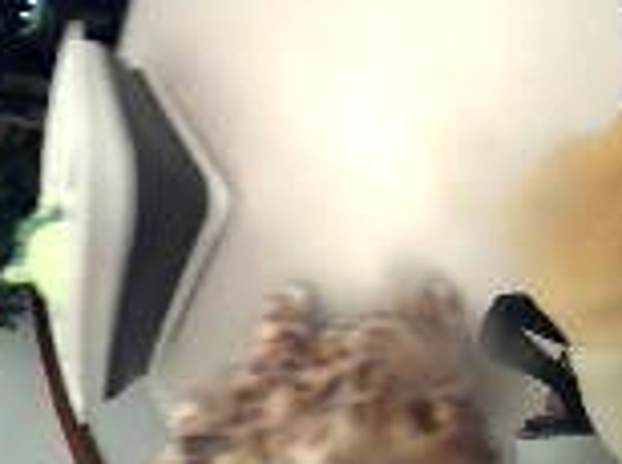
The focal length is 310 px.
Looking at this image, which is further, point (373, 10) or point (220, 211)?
point (220, 211)

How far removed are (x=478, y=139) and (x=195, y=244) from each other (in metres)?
0.20

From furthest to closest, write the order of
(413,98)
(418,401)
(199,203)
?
1. (199,203)
2. (413,98)
3. (418,401)

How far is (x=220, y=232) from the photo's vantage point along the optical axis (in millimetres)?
245

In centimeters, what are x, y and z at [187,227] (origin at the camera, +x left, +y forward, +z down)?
(8.4, 20.7, -0.2)

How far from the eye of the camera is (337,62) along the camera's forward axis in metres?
0.16

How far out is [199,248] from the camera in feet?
0.77

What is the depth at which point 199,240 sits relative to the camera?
0.753 feet

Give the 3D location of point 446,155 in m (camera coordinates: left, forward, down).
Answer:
(-0.058, 0.125, -0.032)

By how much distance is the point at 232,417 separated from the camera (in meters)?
0.13

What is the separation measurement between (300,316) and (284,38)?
0.17 metres

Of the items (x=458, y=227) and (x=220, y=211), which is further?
(x=220, y=211)

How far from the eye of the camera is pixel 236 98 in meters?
0.22

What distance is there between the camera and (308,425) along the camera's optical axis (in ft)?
0.34

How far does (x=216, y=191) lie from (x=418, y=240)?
0.460 ft

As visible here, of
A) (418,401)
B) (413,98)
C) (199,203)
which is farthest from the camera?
(199,203)

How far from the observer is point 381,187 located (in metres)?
0.15

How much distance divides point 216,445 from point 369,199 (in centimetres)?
13.4

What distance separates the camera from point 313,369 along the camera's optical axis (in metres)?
0.12

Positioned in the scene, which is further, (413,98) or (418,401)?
(413,98)

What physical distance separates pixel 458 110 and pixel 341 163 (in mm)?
66

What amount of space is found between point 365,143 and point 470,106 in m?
0.05

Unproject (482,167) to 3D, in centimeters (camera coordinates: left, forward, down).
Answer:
(-7.0, 11.5, -2.5)
